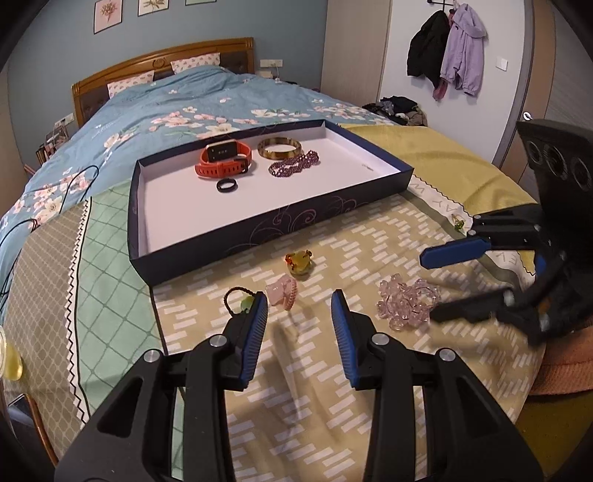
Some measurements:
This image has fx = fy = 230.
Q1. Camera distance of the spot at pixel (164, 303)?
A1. 0.139m.

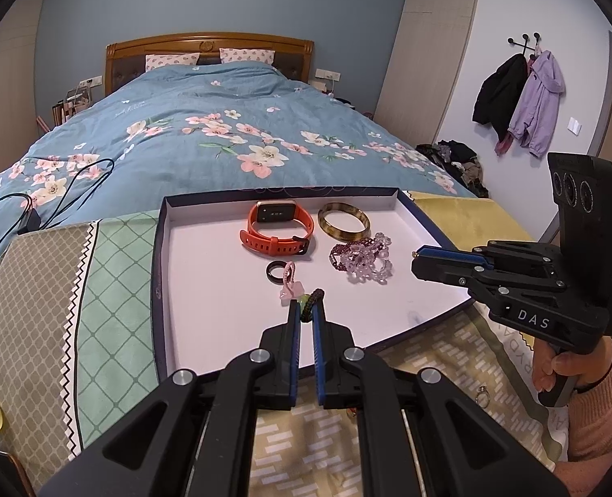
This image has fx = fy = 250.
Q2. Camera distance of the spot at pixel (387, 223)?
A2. 0.314m.

